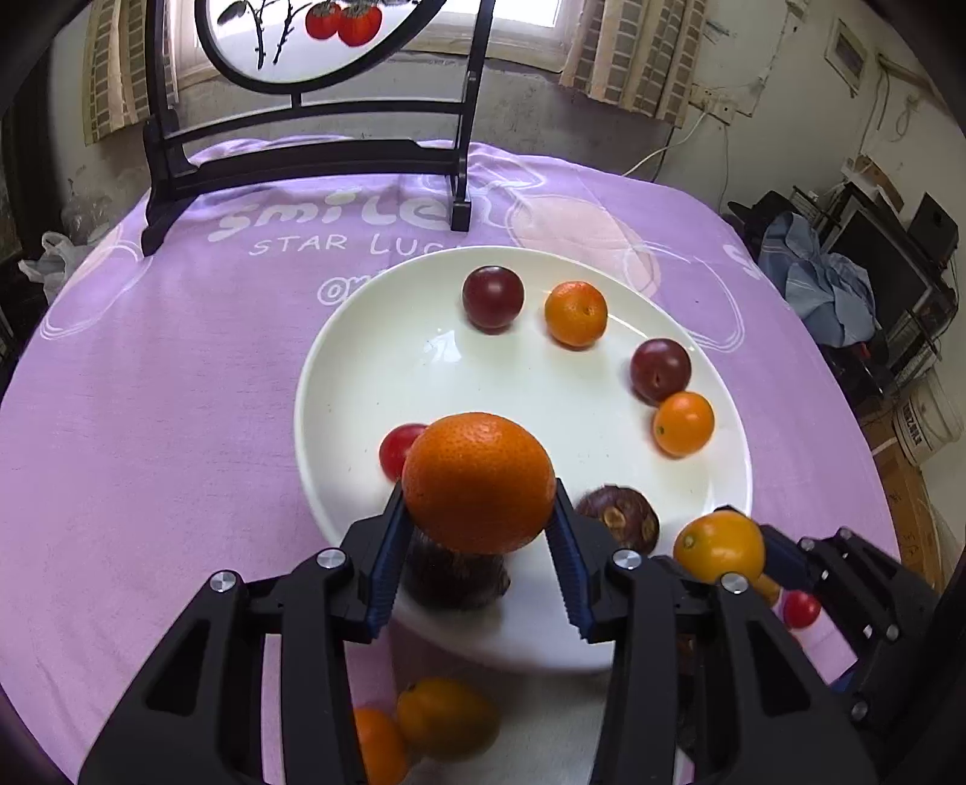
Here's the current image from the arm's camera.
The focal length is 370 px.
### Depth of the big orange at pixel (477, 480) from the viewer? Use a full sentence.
The z-distance from the camera to the big orange at pixel (477, 480) is 0.092m.

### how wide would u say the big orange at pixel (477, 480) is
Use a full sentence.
The physical width of the big orange at pixel (477, 480) comes out to 0.042m.

